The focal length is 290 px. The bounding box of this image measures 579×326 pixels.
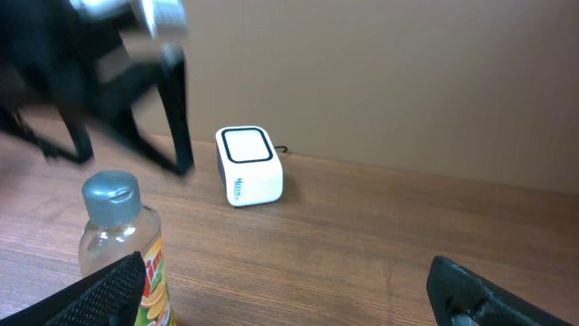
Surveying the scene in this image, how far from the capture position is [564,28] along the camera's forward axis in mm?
466

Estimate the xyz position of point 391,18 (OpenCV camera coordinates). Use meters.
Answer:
(0.181, -0.249, 0.505)

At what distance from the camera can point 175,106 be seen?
6.73 inches

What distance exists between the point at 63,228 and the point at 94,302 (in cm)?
39.5

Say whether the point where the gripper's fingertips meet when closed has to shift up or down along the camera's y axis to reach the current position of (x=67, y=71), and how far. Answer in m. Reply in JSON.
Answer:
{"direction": "up", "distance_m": 0.076}

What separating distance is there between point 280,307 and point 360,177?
1.087ft

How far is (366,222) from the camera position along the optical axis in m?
0.439

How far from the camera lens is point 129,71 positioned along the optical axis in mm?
142

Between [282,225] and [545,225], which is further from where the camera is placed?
[545,225]

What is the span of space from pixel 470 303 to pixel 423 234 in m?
0.389

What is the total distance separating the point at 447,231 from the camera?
434 mm

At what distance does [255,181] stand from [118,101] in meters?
0.317

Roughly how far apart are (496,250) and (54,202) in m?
0.636

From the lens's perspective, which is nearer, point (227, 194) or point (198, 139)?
point (227, 194)

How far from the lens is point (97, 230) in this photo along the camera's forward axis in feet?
0.599

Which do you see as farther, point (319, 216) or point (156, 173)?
point (156, 173)

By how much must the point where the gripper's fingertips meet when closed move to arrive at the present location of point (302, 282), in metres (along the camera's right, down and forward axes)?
(0.018, 0.100, 0.233)

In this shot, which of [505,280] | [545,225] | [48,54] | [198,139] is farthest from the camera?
[198,139]

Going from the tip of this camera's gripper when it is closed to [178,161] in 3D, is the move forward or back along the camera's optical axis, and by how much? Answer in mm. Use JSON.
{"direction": "forward", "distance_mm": 95}

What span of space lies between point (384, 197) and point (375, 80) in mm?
221

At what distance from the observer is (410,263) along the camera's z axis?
0.369 metres

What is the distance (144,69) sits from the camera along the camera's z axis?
144mm

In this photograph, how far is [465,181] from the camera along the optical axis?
1.925 ft

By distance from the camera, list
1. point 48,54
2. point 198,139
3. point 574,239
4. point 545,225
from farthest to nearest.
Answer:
point 198,139 > point 545,225 > point 574,239 > point 48,54

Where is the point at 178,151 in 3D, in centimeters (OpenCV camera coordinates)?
(-6.9, -0.7, 18.7)

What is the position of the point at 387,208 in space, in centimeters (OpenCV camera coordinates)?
(16.5, 7.6, 47.7)

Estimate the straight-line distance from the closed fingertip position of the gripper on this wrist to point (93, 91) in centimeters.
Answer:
11.9
